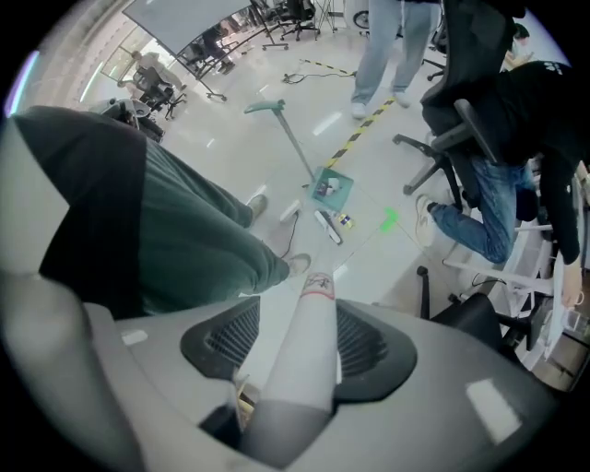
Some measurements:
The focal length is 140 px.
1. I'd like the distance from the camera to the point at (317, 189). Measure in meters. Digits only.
0.883
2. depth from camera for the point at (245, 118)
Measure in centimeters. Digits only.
114.6
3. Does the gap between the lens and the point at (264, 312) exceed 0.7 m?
Yes
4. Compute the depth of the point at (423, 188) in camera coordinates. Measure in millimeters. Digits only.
730
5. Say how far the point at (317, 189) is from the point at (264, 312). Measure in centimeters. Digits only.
102.0
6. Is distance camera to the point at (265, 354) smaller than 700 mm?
No
